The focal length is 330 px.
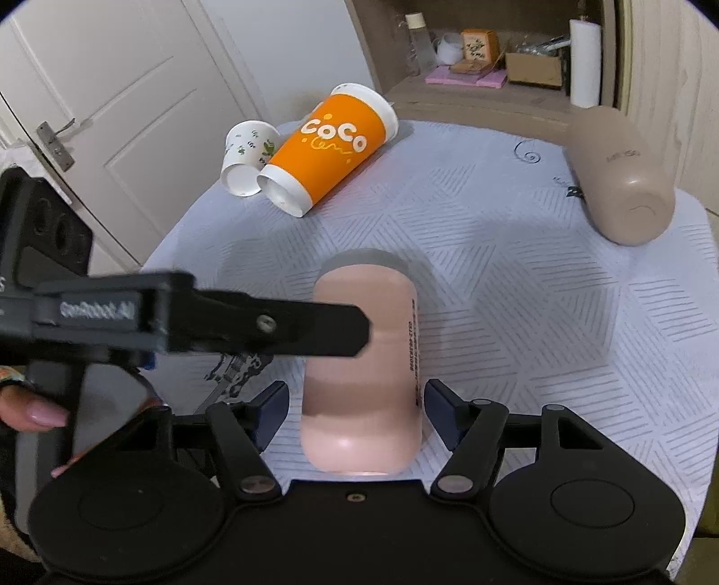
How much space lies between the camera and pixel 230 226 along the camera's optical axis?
0.345 meters

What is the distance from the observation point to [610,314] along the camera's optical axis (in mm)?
175

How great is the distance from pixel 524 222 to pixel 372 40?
1.906 feet

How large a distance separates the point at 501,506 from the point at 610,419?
15.7 centimetres

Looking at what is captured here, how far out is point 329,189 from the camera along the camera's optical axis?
302mm

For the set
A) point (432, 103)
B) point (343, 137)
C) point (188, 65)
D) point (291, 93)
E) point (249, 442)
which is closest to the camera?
point (249, 442)

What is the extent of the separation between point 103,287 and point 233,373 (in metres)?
0.181

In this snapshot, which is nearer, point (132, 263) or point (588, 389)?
point (588, 389)

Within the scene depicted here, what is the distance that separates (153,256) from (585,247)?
46.8cm

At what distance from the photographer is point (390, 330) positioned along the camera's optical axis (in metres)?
0.135

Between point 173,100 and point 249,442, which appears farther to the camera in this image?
point 173,100

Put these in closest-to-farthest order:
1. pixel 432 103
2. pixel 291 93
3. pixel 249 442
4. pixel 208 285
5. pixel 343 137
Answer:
pixel 249 442 → pixel 343 137 → pixel 208 285 → pixel 432 103 → pixel 291 93

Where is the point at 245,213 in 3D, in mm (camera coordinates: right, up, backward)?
(-122, 110, -349)

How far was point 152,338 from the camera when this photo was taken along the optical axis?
2.72 inches

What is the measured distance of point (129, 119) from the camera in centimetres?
83.3

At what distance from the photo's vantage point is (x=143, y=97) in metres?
0.836

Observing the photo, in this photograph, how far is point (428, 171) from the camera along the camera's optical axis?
0.299 m

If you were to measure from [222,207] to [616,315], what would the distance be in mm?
415

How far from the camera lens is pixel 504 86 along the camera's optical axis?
0.523 m

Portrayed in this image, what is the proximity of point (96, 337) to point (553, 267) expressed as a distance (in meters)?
0.254

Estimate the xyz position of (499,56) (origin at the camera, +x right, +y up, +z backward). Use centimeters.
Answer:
(31.9, 56.2, -52.2)

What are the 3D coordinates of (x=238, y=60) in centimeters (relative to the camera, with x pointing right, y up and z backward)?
(-49.3, 106.4, -105.9)

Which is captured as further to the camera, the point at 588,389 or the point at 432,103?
the point at 432,103
